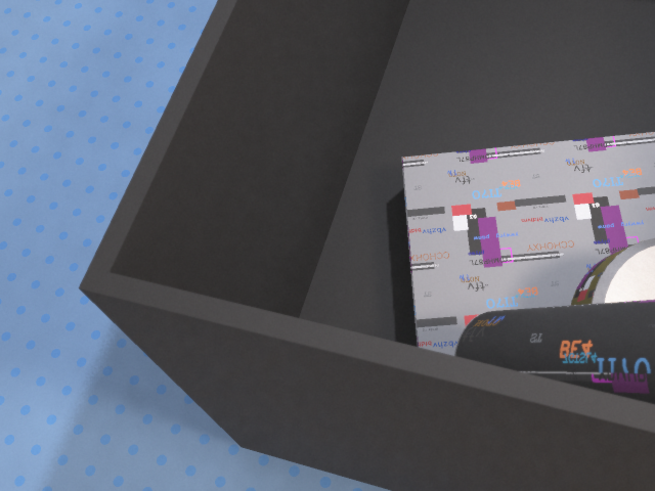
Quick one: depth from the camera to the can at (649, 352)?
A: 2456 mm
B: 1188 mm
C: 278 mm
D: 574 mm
C
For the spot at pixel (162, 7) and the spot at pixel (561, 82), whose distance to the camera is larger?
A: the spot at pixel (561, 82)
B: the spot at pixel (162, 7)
B
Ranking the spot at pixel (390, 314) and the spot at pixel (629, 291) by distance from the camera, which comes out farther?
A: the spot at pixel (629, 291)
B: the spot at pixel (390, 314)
B
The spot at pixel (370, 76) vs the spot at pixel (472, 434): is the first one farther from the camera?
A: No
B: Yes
B
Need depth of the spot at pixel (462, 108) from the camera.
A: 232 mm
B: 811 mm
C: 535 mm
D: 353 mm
C
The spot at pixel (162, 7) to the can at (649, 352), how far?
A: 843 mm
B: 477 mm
B
